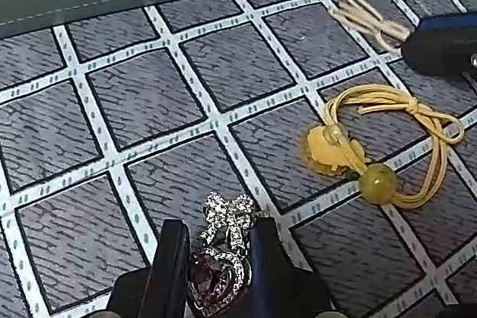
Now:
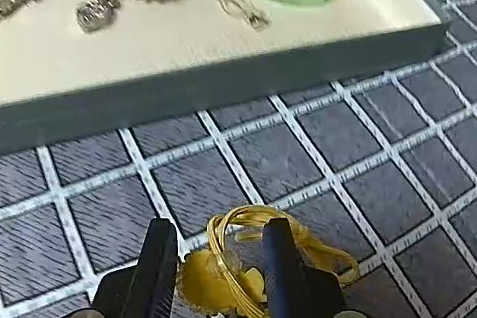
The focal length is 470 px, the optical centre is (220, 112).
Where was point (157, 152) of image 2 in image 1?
[187, 27]
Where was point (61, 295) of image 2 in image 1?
[78, 176]
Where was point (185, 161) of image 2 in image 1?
[218, 35]
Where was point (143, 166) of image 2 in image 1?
[171, 40]
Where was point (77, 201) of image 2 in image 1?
[99, 76]
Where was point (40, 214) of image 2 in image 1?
[56, 91]
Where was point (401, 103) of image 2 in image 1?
out of view
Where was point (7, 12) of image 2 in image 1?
out of view
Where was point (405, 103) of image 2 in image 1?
out of view
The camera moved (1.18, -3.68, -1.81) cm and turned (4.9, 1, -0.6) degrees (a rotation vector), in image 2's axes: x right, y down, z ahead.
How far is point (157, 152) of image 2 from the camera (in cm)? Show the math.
In image 1: (187, 27)
Lens distortion: small
Corrected for the turn = (187, 27) rotated by (-4.9, -1, 0.6) degrees = (180, 68)
Shift in y = 68 - 152 = -84 px
Pixels from centre = 68 - 112 = -44 px
Depth = (focal length * move down - pixels from centre * move ahead) / shift = (470 * (-3.68) - (-44) * (-1.81)) / (-84) = (-1729.6 - 79.64) / (-84) = -1809.24 / (-84) = 21.5 cm
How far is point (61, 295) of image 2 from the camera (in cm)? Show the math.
In image 1: (78, 176)
Lens distortion: too large to triangulate
Estimated depth: about 16.2 cm
